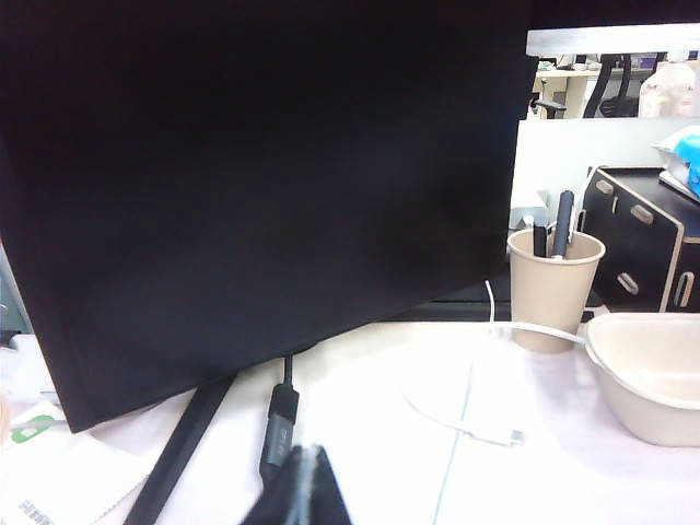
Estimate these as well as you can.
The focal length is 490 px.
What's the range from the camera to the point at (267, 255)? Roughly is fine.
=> around 35 cm
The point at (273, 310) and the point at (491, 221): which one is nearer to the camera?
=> the point at (273, 310)
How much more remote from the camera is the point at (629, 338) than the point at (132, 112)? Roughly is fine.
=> around 13 cm
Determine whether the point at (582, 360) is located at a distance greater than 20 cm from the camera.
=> yes
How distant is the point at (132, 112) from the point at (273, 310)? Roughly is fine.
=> around 16 cm
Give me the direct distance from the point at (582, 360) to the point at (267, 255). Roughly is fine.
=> around 28 cm
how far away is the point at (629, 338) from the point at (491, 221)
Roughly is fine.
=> around 15 cm
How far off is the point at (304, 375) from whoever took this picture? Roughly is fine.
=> around 42 cm
